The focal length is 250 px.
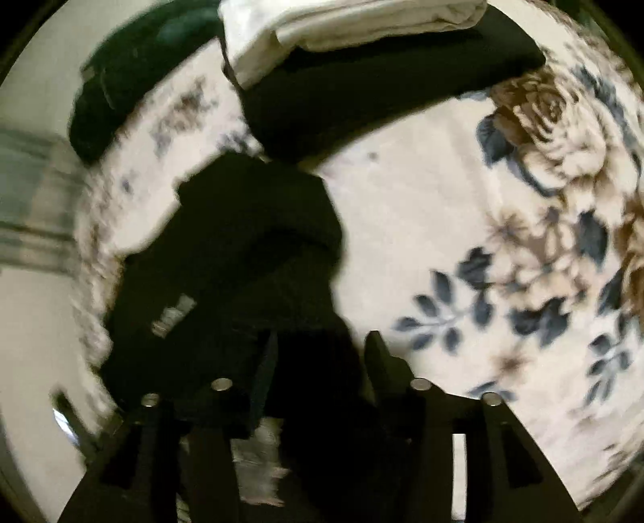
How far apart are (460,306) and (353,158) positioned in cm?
15.3

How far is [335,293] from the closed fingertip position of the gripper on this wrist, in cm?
6.8

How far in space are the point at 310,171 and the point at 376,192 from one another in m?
0.069

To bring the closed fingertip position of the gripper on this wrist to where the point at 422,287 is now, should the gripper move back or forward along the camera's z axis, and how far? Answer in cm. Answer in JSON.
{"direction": "forward", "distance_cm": 3.9}

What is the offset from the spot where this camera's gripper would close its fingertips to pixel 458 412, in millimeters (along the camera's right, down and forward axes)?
(45, 10, -67)

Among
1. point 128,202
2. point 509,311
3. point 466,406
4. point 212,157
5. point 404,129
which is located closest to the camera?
point 466,406

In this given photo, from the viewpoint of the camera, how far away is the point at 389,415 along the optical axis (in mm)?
67

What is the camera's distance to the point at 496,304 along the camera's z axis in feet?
0.467

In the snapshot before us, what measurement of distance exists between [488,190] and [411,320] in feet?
0.391

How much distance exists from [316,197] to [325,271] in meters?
0.061

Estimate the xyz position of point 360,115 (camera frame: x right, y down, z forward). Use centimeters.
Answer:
(3.6, -13.9, 18.5)

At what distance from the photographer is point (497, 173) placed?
0.487ft

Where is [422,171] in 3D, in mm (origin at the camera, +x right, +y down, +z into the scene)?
(83, -81, 176)

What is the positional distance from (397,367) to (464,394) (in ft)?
0.358

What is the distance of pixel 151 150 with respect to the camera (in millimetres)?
418

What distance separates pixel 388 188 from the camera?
0.614 ft

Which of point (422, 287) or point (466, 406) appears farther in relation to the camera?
point (422, 287)

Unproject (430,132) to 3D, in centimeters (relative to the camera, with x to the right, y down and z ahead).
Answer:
(9.6, -12.1, 17.5)

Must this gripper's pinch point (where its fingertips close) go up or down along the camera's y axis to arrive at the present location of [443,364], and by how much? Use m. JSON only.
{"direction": "down", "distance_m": 0.031}

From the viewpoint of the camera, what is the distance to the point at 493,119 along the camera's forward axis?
5.89 inches

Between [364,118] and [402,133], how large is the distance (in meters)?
0.037

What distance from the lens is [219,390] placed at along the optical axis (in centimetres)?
7.1

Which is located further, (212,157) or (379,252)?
(212,157)

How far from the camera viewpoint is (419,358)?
0.161 m

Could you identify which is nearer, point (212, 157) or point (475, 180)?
point (475, 180)

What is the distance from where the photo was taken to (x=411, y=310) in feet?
0.556

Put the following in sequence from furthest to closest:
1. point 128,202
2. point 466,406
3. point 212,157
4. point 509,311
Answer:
1. point 128,202
2. point 212,157
3. point 509,311
4. point 466,406
